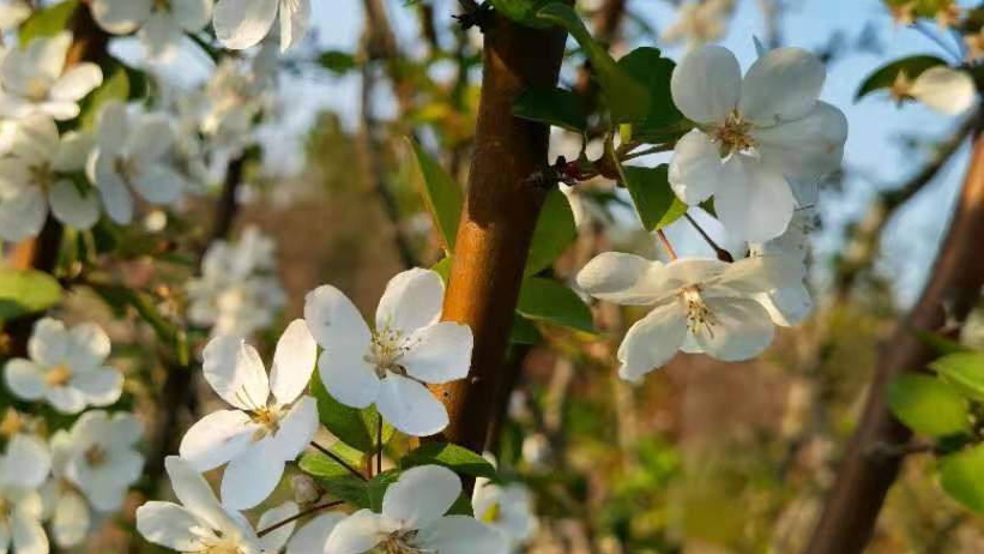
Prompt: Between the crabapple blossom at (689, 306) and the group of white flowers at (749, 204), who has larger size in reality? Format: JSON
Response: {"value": "group of white flowers"}

